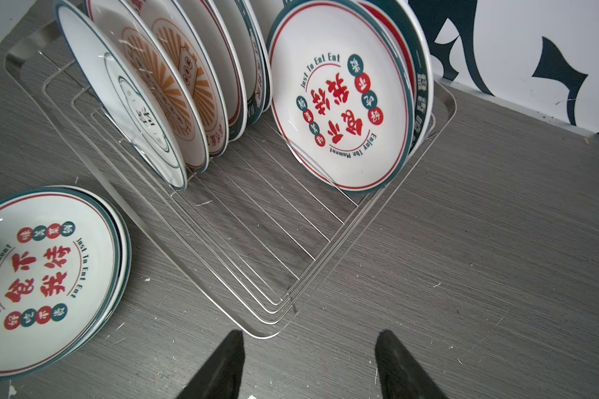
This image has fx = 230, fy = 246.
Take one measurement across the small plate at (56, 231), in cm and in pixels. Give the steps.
Actual size ≈ 19.2 cm
Opposite edges: (58, 188), (58, 358)
Size in the image = 358 - 188 = 170 px
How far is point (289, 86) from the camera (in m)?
0.294
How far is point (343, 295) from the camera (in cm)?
31.1
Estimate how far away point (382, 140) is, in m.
0.251
